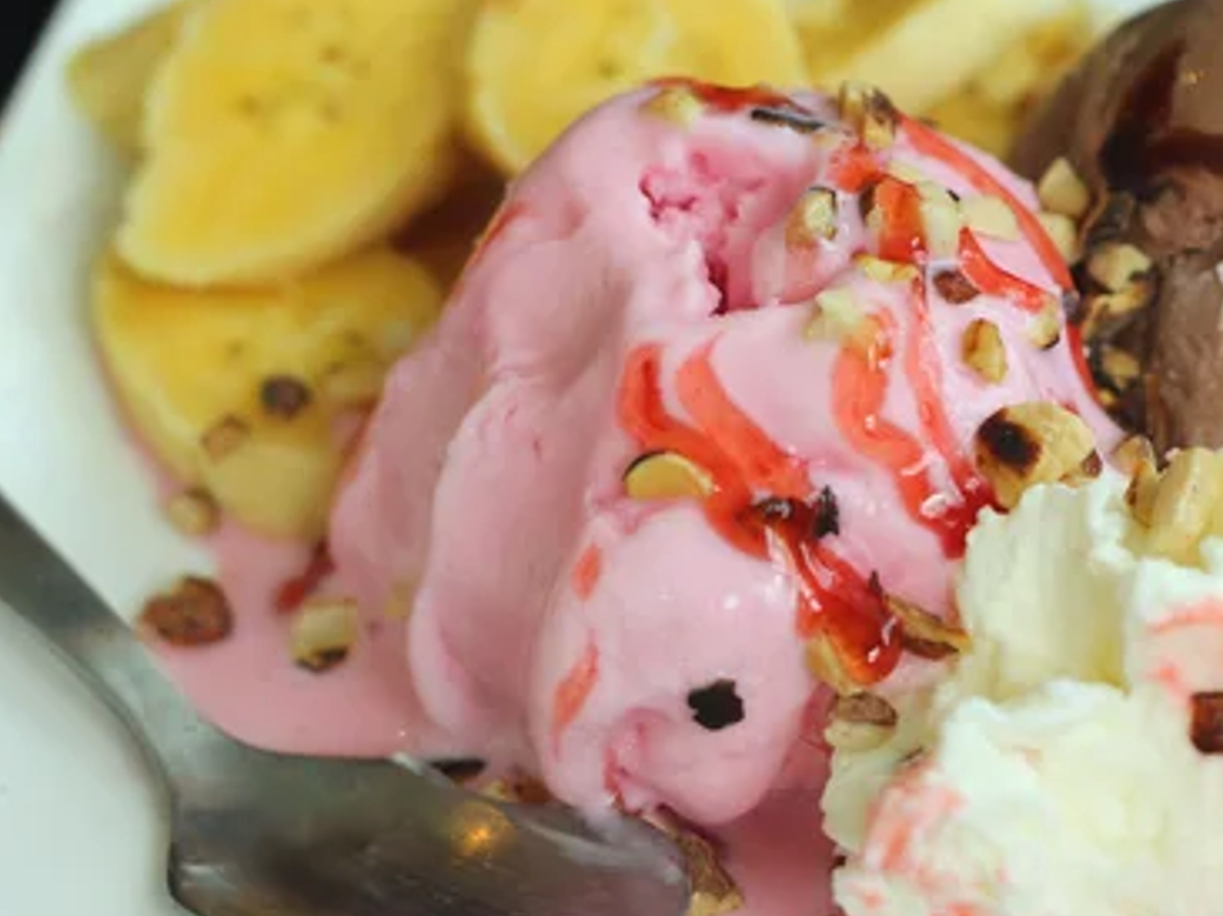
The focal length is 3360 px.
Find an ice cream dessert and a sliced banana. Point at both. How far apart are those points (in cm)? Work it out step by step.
Ice cream dessert: at (713, 459), depth: about 26.2 cm
Sliced banana: at (299, 111), depth: about 32.8 cm
Offset across the image: about 5.4 cm
Depth offset = 32.8 - 26.2 = 6.6 cm
Straight-line distance = sqrt(offset across the image^2 + depth offset^2) = sqrt(5.4^2 + 6.6^2) = 8.5 cm
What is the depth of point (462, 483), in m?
0.28
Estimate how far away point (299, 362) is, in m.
0.31
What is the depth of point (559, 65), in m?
0.32
